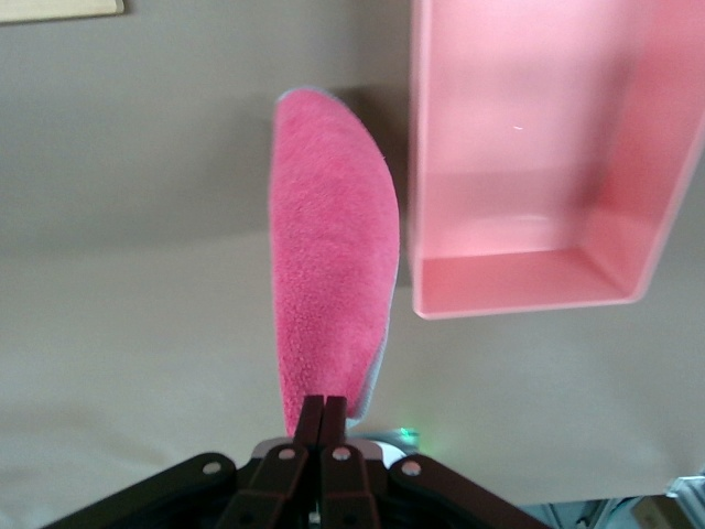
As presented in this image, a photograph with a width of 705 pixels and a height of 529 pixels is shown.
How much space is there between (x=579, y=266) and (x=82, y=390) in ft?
2.26

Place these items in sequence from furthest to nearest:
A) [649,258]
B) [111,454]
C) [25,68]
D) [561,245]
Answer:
[111,454]
[561,245]
[649,258]
[25,68]

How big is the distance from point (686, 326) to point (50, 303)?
0.86m

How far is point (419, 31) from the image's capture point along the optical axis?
0.32m

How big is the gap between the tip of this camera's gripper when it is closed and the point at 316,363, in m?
0.02

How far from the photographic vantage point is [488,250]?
51.9 cm

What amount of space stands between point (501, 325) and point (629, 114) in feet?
0.97

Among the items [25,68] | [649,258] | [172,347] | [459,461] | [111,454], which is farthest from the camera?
[459,461]

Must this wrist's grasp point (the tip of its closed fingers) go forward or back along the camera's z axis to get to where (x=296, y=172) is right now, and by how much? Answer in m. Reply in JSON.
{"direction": "forward", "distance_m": 0.087}

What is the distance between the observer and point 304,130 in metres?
0.28

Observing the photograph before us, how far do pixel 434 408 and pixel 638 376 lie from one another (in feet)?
1.06

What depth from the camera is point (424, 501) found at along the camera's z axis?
98 millimetres

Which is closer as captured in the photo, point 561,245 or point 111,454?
point 561,245

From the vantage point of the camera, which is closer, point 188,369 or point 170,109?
point 170,109

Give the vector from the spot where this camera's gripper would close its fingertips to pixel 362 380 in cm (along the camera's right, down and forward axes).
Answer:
(1.4, -1.5, 0.3)

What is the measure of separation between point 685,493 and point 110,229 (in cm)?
113.2

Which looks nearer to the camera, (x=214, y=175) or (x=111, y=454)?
(x=214, y=175)

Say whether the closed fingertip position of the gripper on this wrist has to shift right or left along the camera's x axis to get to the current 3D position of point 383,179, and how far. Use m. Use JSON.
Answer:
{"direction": "right", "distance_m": 0.027}

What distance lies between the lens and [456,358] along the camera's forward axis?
2.030 ft

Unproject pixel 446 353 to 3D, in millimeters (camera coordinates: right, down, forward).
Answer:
(131, 124, 611)

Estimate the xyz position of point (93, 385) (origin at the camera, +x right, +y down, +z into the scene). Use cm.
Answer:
(-37.4, 16.9, 60.2)

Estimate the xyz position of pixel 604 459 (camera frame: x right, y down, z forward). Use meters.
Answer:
(0.464, 0.359, 0.786)

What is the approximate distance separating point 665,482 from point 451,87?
2.982ft

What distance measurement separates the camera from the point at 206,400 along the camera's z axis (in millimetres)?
634

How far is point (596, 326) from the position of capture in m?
0.60

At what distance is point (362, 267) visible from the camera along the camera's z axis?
20.1cm

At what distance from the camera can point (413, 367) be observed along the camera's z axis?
623 mm
